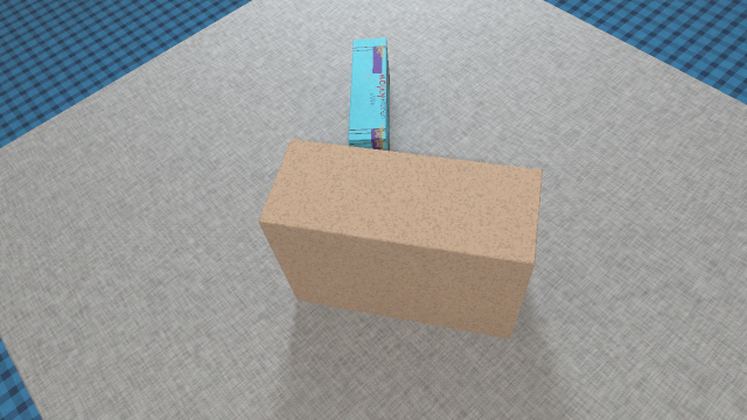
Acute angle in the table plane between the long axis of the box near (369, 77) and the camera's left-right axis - 89 degrees
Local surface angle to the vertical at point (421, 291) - 0 degrees
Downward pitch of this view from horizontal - 56 degrees
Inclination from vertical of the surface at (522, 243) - 90 degrees
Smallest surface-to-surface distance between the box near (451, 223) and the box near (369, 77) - 7.6 centimetres
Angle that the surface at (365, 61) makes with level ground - 0 degrees
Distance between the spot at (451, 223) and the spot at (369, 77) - 28.1 centimetres
